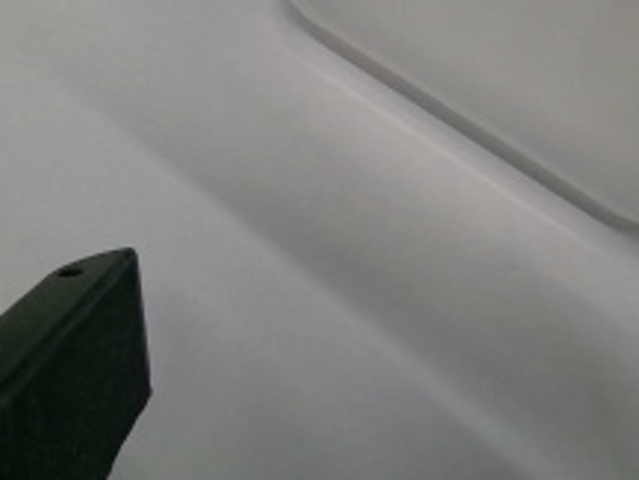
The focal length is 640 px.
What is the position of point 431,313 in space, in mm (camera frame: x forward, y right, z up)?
(138, 24, -16)

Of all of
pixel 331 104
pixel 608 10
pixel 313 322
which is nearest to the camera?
pixel 608 10

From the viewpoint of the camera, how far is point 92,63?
0.534ft

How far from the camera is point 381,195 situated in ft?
0.500

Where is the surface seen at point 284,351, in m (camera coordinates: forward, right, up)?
(0.130, -0.007, -0.023)

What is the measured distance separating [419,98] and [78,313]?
0.377 ft

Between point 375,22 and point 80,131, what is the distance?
0.075 m

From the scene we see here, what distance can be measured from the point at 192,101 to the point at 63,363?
0.337 feet

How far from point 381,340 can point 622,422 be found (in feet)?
0.174

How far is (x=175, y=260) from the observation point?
0.138m

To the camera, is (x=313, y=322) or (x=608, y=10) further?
(x=313, y=322)

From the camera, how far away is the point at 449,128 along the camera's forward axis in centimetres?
16.5

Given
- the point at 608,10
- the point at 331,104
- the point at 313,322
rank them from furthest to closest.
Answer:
the point at 331,104 > the point at 313,322 > the point at 608,10

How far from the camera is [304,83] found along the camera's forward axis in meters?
0.167

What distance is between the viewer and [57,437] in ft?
0.224

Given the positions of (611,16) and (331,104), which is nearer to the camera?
(611,16)

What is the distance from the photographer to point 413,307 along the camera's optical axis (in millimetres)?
139

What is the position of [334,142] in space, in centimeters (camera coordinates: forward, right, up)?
(15.9, 0.4, 2.4)

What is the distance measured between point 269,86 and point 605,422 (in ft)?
0.365

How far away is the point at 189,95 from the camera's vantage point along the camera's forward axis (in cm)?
16.1

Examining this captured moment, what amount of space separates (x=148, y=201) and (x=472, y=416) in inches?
3.28

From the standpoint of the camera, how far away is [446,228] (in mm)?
150

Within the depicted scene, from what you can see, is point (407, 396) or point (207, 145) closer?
point (407, 396)
